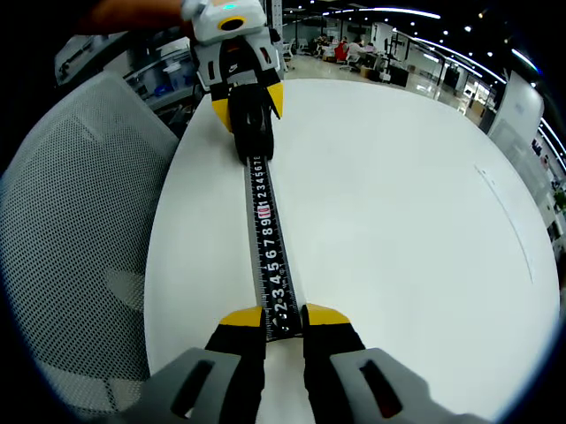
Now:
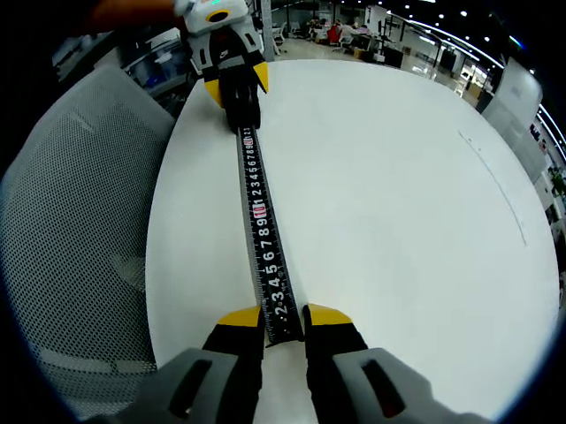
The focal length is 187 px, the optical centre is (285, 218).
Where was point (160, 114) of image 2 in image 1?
[162, 131]
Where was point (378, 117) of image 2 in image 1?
[393, 147]
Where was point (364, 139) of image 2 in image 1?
[380, 172]
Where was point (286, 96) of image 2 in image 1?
[296, 120]
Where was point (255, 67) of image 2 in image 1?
[269, 88]
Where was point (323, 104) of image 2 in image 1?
[336, 131]
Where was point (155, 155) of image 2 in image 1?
[156, 177]
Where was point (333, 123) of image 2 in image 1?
[348, 153]
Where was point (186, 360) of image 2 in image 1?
on the gripper
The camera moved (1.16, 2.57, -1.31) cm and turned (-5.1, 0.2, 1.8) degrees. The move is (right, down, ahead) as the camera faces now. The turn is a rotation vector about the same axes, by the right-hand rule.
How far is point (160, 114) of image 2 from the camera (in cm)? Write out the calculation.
Same point in image 1: (162, 131)
Lens distortion: too large to triangulate
Estimated depth ≈ 24.9 cm
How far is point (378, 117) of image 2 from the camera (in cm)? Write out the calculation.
Same point in image 1: (393, 147)
Lens distortion: too large to triangulate
Estimated depth ≈ 24.7 cm
